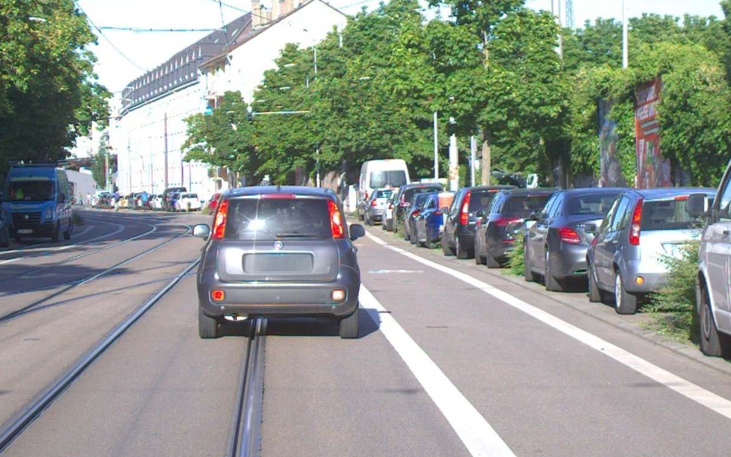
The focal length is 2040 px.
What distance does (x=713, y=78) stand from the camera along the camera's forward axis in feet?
118

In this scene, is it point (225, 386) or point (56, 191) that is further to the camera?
point (56, 191)

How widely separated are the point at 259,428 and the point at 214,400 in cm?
152

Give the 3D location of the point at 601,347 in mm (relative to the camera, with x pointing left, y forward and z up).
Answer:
(-2282, 19821, -1145)

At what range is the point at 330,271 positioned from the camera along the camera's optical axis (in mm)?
19301

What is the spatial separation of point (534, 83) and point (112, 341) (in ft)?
93.1

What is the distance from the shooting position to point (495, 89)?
155ft

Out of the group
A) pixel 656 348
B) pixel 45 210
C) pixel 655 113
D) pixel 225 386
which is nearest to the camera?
pixel 225 386

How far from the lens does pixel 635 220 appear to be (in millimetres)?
24932

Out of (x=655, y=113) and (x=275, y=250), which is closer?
(x=275, y=250)

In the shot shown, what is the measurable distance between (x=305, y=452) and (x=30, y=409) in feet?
10.6

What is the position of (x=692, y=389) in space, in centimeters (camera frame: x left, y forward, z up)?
(-253, 1591, -124)

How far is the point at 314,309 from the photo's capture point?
19320 mm

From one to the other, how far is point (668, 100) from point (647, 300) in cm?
1792

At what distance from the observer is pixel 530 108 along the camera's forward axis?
1925 inches

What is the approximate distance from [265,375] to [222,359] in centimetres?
102

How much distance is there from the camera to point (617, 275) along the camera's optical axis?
2616cm

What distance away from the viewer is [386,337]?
20890 mm

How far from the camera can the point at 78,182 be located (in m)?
69.6

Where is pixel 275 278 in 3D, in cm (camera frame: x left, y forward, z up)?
(85, 1930, -47)

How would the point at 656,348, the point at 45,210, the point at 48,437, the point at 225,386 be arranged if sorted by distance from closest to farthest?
the point at 48,437, the point at 225,386, the point at 656,348, the point at 45,210

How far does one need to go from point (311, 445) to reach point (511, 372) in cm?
536

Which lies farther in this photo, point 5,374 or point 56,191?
point 56,191
